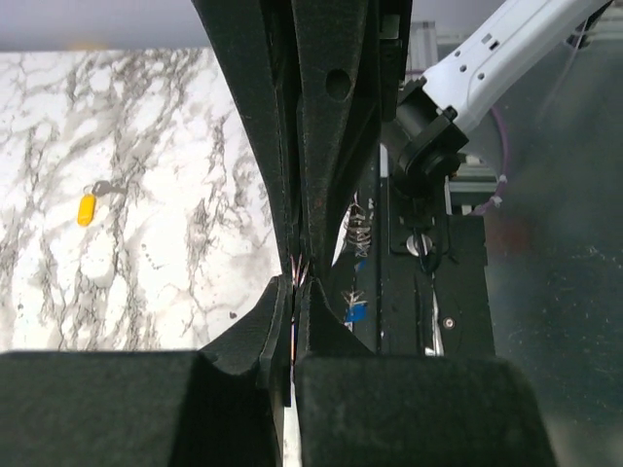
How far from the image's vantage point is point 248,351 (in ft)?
0.251

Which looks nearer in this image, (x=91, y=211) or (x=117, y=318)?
(x=117, y=318)

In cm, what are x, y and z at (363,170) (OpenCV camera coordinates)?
(2.1, -2.9, 16.7)

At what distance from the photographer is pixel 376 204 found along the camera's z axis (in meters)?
0.500

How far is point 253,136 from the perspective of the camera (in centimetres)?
13.1

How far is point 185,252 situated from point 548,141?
0.506m

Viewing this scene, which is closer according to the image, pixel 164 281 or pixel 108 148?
pixel 164 281

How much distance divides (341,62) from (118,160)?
0.543m

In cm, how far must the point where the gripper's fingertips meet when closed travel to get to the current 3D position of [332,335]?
6.3

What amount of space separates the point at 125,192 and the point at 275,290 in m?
0.489

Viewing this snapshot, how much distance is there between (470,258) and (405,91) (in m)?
0.209

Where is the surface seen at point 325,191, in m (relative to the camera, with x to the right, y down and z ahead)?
(0.004, -0.017, 0.135)

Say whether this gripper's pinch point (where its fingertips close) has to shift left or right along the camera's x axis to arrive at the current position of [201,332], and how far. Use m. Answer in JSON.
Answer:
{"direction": "left", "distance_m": 0.126}

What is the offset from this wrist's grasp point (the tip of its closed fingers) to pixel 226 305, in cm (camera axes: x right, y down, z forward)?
(-9.9, 6.1, 30.6)

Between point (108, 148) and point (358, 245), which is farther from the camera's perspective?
point (108, 148)

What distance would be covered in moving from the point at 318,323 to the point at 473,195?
0.449m

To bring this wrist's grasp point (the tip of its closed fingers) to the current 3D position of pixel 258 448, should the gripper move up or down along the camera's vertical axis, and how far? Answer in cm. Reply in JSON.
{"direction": "down", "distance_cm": 1.8}

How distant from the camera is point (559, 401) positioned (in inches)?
15.16

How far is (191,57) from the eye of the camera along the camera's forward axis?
25.04 inches

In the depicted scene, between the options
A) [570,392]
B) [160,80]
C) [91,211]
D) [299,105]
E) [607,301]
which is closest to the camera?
[299,105]

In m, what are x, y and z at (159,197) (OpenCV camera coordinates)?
(-0.215, -0.057, 0.526)

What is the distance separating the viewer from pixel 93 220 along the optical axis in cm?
51.9

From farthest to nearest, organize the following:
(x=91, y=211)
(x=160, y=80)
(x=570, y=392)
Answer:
1. (x=160, y=80)
2. (x=91, y=211)
3. (x=570, y=392)

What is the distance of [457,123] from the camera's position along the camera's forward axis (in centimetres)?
35.7

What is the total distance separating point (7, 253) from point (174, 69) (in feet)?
1.218

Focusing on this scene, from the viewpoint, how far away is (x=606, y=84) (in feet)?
1.786

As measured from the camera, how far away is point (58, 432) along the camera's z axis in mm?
30
